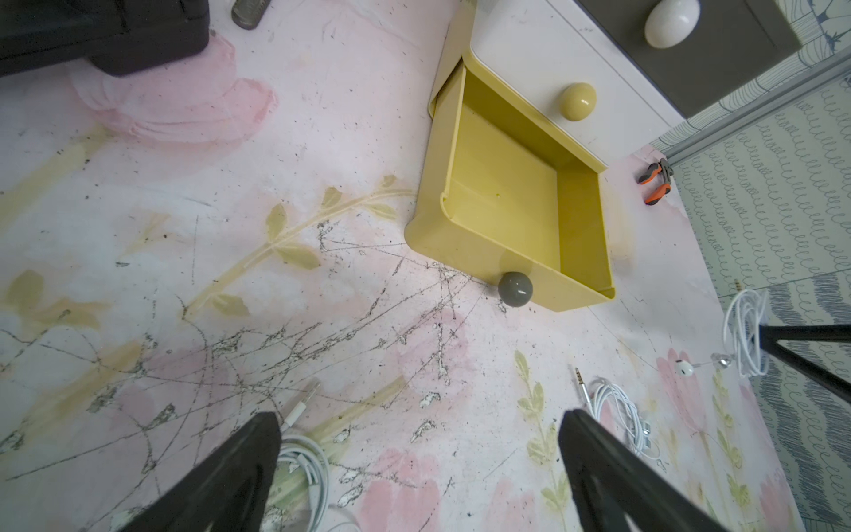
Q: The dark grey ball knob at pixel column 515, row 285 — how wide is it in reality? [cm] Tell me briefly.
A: About 2.8 cm, judging by the image.
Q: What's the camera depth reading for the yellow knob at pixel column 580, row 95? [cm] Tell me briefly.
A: Close to 25.2 cm.
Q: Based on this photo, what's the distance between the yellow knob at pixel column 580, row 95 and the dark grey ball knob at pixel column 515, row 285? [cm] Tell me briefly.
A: Just about 16.0 cm.
